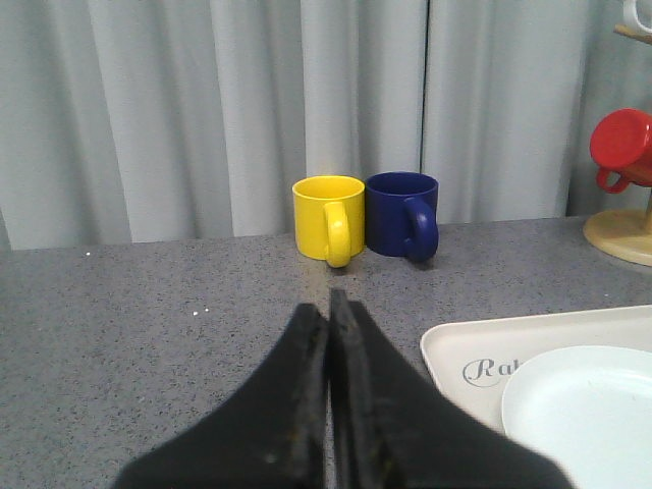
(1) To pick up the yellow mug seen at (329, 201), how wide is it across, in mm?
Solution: 83 millimetres.
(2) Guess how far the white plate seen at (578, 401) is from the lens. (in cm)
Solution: 37.5 centimetres.
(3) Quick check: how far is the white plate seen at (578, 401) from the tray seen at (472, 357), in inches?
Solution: 3.3 inches.
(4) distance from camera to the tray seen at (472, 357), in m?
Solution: 0.427 metres.
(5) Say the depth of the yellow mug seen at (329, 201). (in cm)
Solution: 57.0 centimetres.
